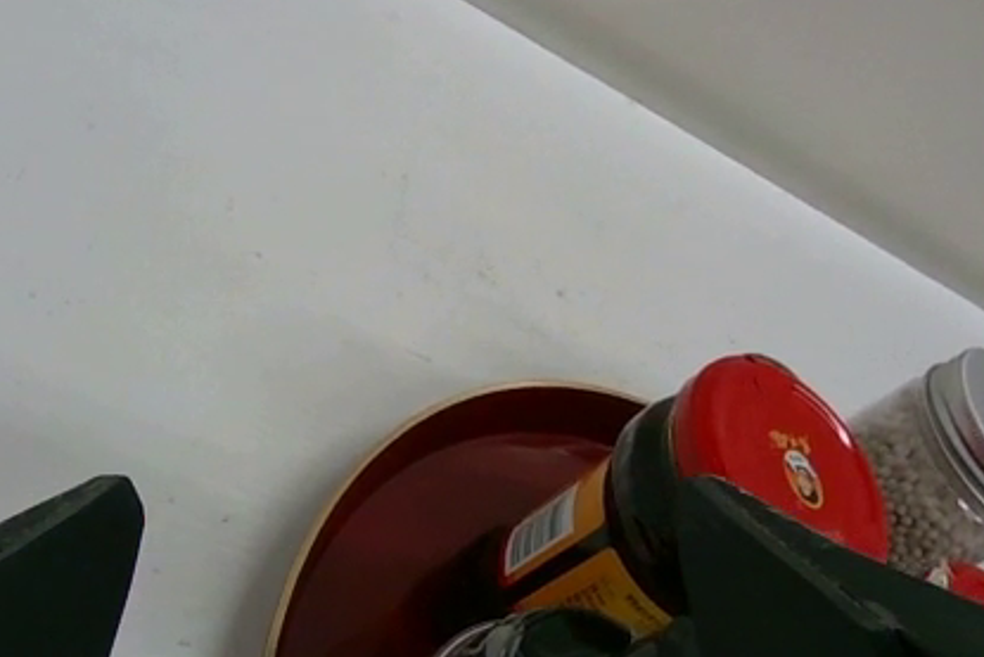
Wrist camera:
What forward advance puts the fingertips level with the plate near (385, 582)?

2.6 inches from the fingertips.

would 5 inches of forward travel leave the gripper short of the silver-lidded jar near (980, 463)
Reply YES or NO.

NO

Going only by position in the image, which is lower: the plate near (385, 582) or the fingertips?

The plate near (385, 582) is lower in the image.

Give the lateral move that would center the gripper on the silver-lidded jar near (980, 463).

Roughly 6.2 inches right.

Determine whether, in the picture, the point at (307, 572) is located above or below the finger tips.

The point at (307, 572) appears below the finger tips in the picture.

